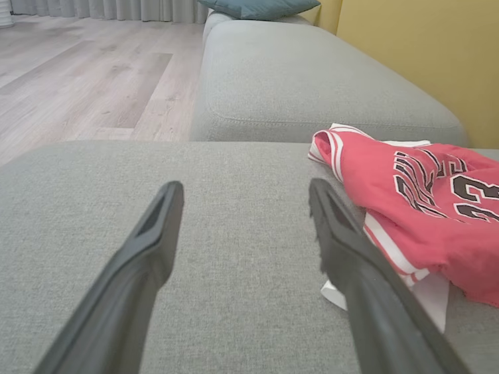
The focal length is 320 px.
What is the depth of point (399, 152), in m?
0.319
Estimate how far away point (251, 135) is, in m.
0.591
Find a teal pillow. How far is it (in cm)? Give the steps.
Position in the image: (260, 0)
Edges: (199, 1), (319, 1)
Size in the image = 319 - 199 = 120 px
Real size: about 63.2 cm
Distance = focal length * real size / size in the image = 320 * 63.2 / 120 = 168.5 cm
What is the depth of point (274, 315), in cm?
21.1
